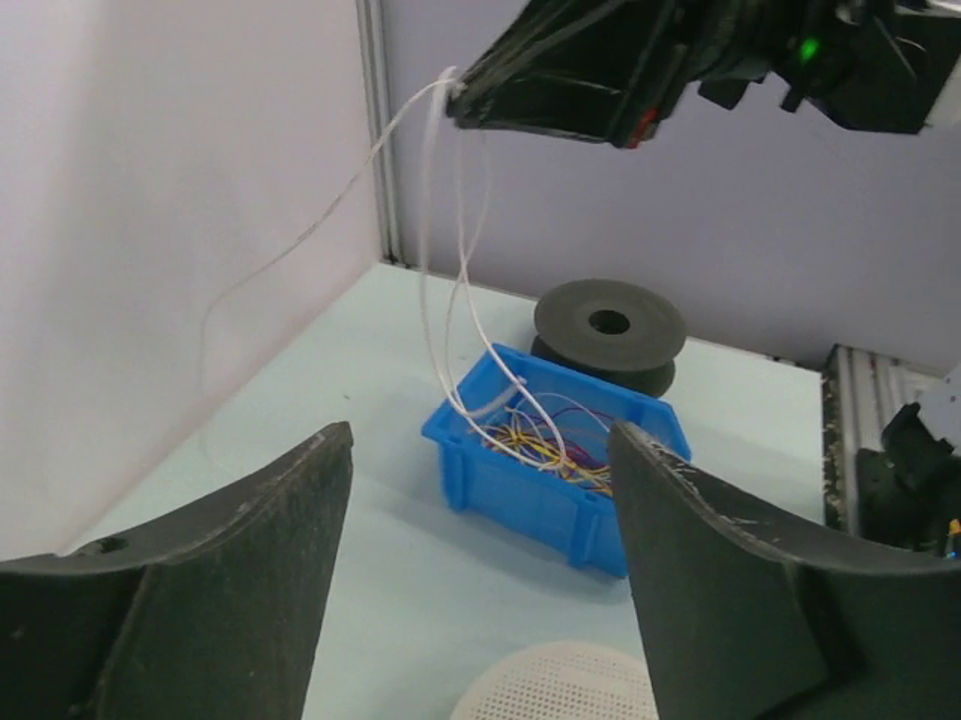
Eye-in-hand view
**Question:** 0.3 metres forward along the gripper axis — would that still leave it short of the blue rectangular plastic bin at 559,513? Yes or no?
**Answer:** no

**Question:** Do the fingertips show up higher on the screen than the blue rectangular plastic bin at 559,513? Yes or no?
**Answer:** Yes.

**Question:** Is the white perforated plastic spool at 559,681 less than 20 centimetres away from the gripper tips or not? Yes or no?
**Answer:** no

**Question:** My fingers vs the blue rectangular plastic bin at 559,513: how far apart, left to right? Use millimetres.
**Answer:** Relative to the jaws, the side-to-side position of the blue rectangular plastic bin at 559,513 is 71 millimetres to the right.

